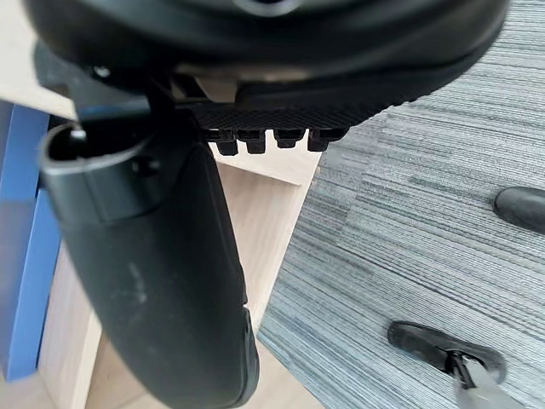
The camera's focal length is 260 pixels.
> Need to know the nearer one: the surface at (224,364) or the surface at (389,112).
the surface at (224,364)
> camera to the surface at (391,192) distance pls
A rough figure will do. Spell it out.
fifty-six centimetres
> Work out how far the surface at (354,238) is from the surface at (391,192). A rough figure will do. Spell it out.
thirteen centimetres
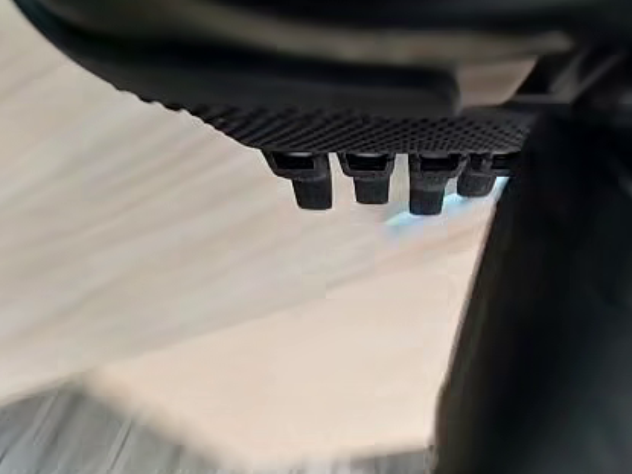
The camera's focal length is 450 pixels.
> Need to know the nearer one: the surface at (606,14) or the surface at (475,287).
the surface at (606,14)
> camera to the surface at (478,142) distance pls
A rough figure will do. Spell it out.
seven centimetres
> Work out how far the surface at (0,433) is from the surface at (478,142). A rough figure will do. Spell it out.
seventy-four centimetres
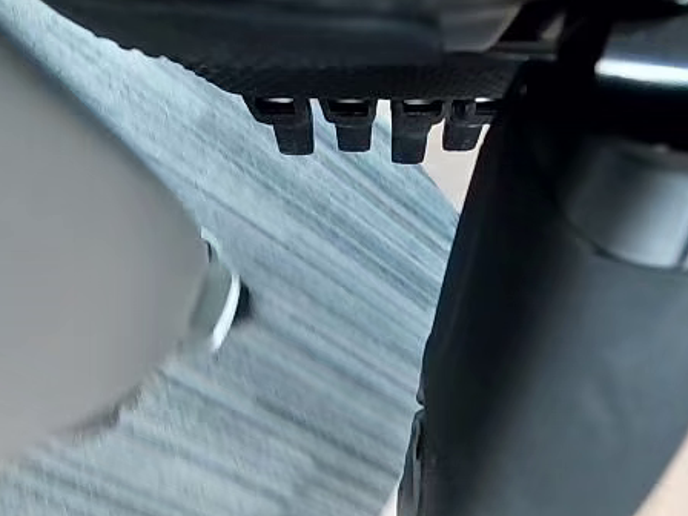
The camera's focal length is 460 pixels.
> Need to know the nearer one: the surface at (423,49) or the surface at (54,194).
the surface at (423,49)
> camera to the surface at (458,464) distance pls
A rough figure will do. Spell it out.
seven centimetres
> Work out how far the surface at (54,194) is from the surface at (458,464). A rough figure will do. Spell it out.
twelve centimetres
